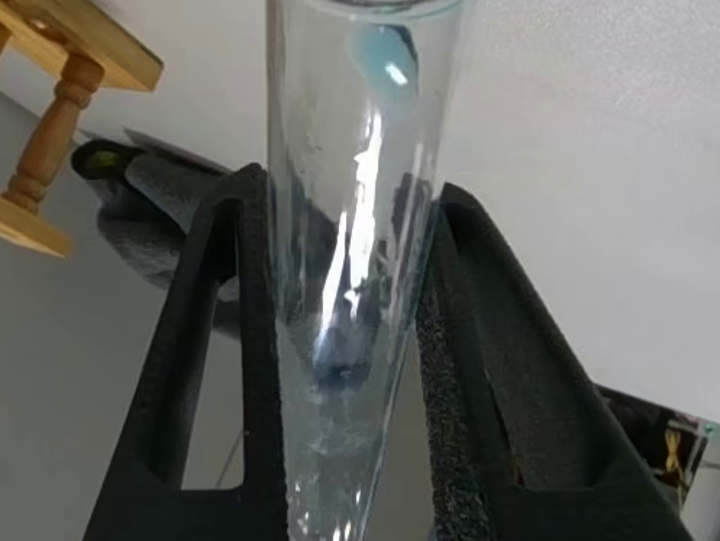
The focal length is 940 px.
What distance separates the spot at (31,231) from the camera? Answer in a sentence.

I'd say 0.329 m.

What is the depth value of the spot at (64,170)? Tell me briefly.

Maybe 0.611 m.

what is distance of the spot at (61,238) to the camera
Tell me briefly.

Somewhere near 0.342 m.

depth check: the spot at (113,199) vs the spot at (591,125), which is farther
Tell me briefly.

Looks like the spot at (113,199).

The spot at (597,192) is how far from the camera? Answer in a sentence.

I'd say 0.312 m.

